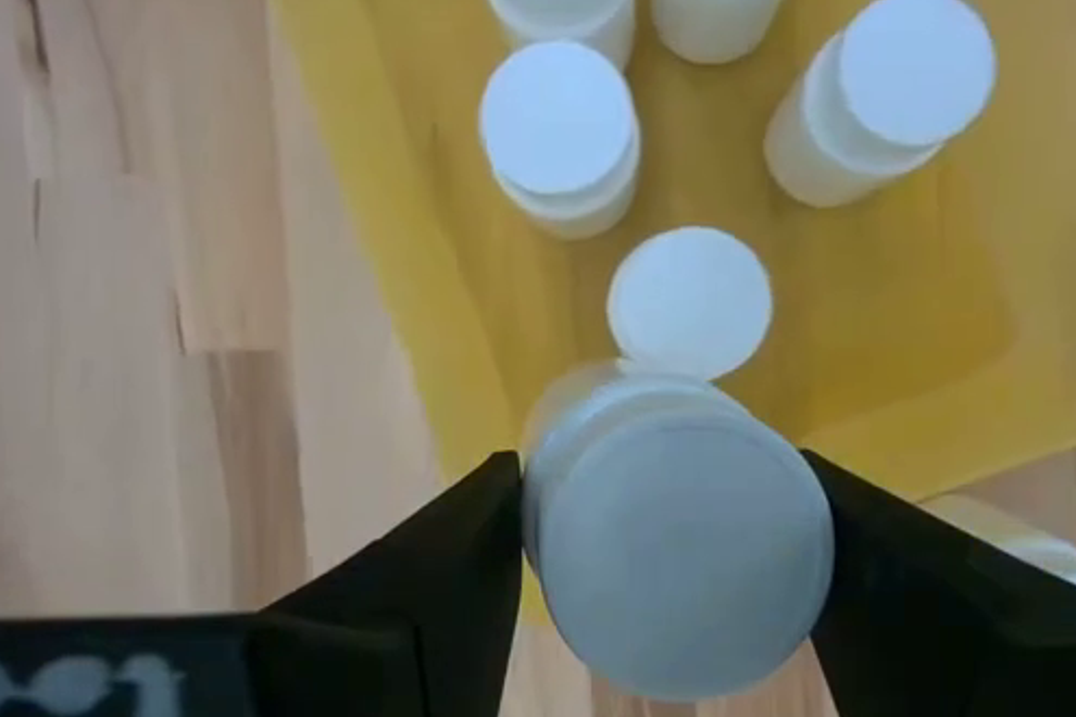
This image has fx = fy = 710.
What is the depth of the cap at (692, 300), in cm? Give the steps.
Actual size ≈ 3.7 cm
Opposite edges: (614, 281), (768, 319)
Apparent size = sqrt((768 - 614)^2 + (319 - 281)^2) = 159 px
Depth = focal length * actual size / apparent size = 710 * 3.7 / 159 = 16.5 cm
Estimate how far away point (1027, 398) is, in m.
0.234
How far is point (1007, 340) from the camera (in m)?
0.233
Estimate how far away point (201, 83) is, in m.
0.238
